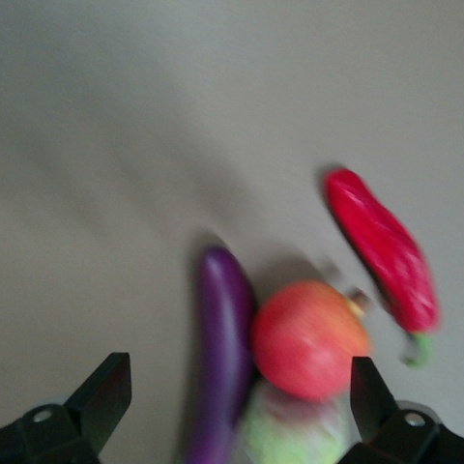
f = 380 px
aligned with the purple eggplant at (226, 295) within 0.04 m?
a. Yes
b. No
a.
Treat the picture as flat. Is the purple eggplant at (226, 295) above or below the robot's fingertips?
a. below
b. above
b.
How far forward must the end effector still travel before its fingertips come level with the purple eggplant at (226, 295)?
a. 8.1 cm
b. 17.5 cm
a.
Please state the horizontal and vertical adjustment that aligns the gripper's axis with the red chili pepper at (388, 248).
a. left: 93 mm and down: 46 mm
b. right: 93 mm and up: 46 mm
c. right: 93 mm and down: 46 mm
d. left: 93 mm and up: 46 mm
b.
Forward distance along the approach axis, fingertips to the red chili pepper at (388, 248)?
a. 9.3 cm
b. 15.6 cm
a.
